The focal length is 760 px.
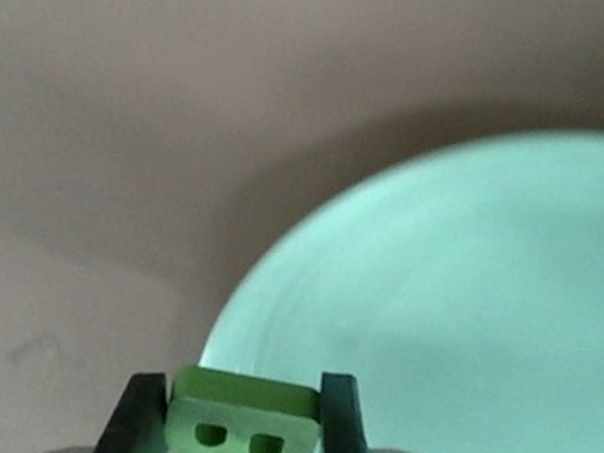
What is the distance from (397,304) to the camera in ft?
0.751

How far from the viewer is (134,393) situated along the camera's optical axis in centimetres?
15.3

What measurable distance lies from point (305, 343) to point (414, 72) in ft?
0.291

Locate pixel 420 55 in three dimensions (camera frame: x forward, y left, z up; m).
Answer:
(0.199, -0.032, 0.046)

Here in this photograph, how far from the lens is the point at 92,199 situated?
0.223 metres

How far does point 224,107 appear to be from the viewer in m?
0.208

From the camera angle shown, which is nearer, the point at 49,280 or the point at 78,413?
the point at 49,280

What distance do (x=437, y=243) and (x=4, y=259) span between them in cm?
13.2

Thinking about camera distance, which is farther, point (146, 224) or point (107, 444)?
point (146, 224)

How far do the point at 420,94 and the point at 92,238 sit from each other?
0.107 metres

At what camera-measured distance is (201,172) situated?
0.217 m

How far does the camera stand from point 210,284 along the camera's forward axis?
23.5 cm

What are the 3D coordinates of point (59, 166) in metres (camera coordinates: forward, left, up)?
(0.218, 0.071, 0.018)

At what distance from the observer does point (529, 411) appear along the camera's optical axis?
0.808 ft

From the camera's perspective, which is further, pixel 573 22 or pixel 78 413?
pixel 78 413

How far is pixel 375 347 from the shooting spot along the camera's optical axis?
23.6 centimetres

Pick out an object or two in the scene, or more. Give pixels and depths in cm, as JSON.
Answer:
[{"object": "pale green plate", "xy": [571, 348], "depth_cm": 23.5}]

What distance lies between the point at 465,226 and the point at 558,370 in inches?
2.36
